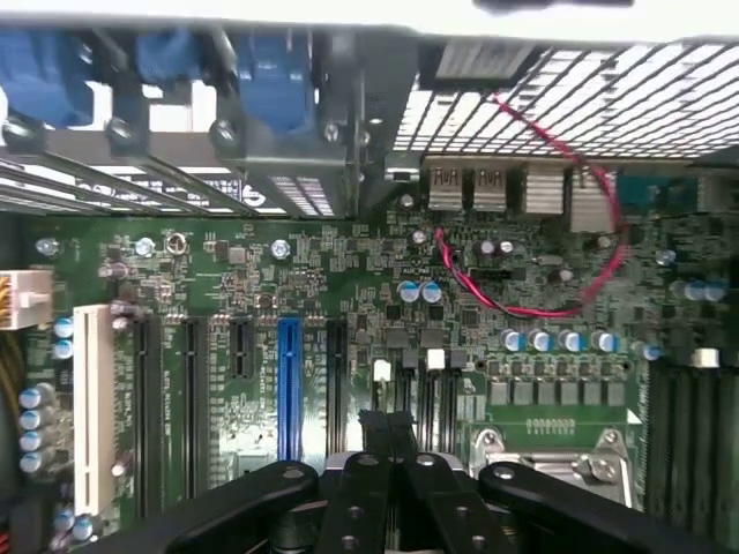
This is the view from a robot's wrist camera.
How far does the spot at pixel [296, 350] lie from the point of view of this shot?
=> Estimated at 7 inches.
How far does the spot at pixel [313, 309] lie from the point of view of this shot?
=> Estimated at 8 inches.
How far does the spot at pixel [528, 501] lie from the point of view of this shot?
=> Estimated at 4 inches.
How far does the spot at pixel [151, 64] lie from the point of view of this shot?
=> Estimated at 3 inches.
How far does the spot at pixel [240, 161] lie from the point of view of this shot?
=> Estimated at 4 inches.
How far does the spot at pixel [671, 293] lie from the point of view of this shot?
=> Estimated at 8 inches.
